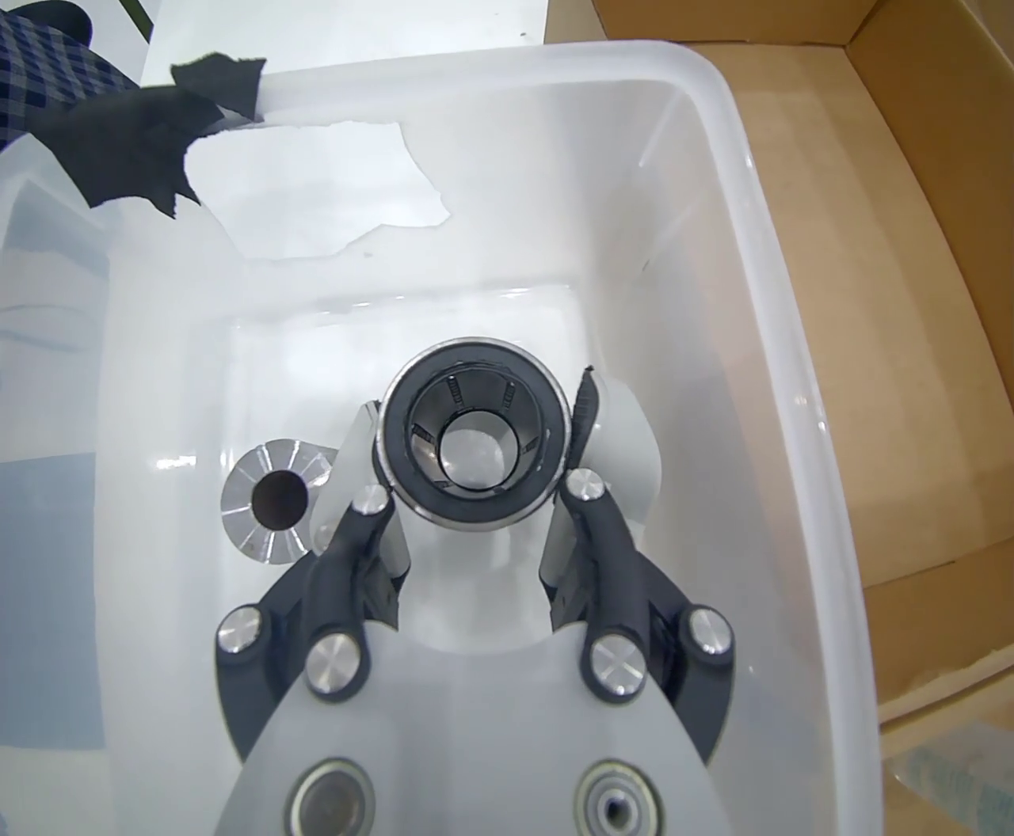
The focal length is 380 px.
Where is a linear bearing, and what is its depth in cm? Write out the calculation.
Pixel: (400, 445)
Edge pixels: (455, 529), (492, 340)
Apparent size = sqrt((492 - 455)**2 + (529 - 340)**2) = 193 px
Actual size ~ 5.1 cm
Depth = focal length * actual size / apparent size = 380 * 5.1 / 193 = 10.0 cm
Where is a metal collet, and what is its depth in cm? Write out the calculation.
Pixel: (239, 476)
Edge pixels: (255, 560), (288, 438)
Apparent size = sqrt((288 - 255)**2 + (560 - 438)**2) = 126 px
Actual size ~ 3.7 cm
Depth = focal length * actual size / apparent size = 380 * 3.7 / 126 = 11.2 cm
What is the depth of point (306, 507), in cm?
11.6
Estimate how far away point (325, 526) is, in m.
0.089
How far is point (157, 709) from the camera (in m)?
0.146
